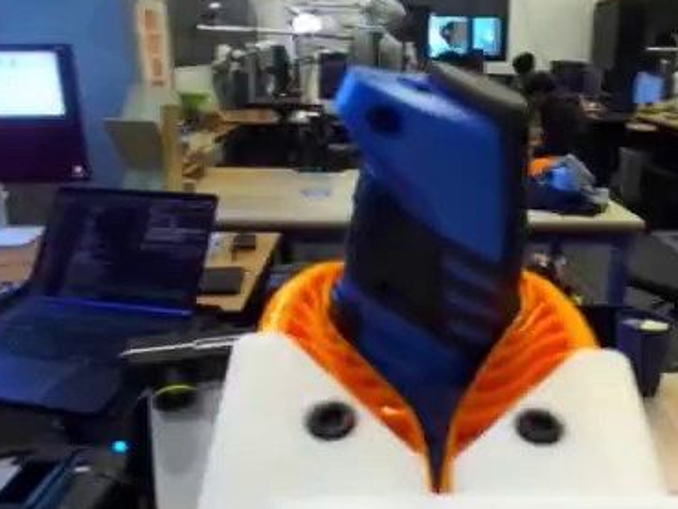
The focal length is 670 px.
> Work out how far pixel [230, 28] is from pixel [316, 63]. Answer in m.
approx. 0.83 metres
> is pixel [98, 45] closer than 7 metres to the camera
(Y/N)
Y
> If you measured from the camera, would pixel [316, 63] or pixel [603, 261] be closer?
pixel [603, 261]
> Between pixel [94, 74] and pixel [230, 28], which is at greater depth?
pixel [230, 28]
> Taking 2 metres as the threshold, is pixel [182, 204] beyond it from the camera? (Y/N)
N
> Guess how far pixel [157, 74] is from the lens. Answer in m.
approx. 3.34 metres
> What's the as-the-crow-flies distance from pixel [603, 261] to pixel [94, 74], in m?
approx. 2.77 metres
